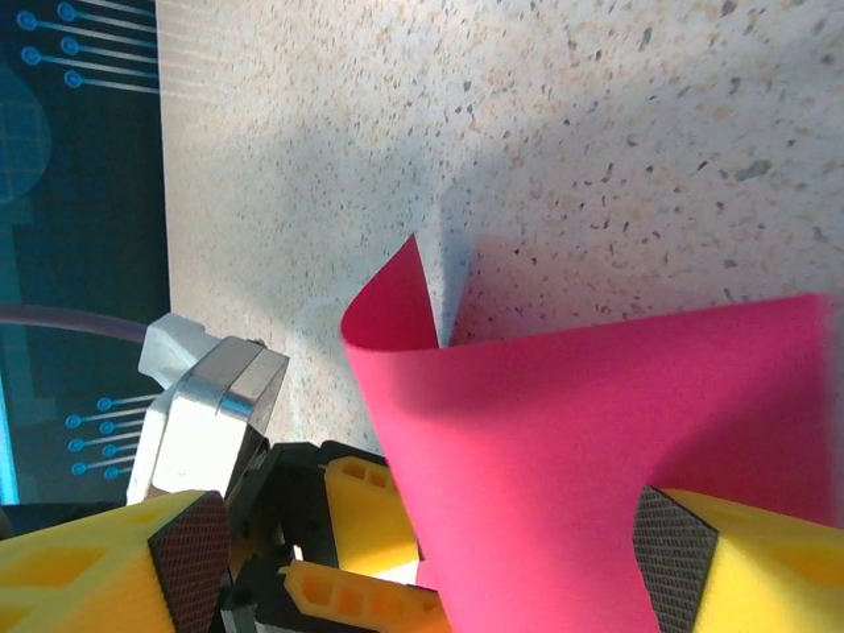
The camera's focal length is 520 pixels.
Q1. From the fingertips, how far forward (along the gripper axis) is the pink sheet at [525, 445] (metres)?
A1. 0.02 metres

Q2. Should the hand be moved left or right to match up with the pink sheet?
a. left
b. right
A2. b.

